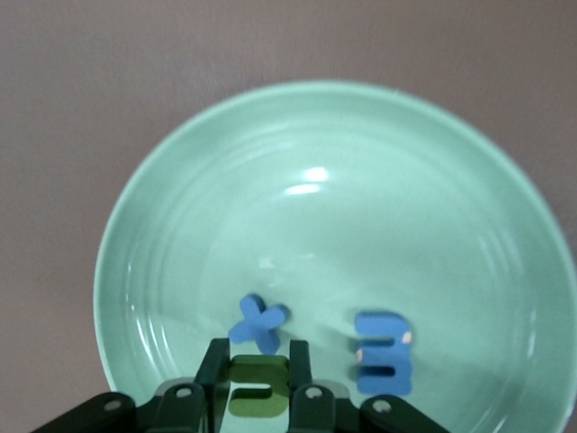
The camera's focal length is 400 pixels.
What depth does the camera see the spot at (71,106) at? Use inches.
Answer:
7.9 inches
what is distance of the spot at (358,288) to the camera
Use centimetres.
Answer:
17.6 centimetres
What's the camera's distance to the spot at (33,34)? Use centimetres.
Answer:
19.9 centimetres
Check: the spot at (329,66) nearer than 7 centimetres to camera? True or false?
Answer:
false
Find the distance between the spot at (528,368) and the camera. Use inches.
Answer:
6.1 inches
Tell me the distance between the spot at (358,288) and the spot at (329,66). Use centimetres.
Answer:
9.8 centimetres
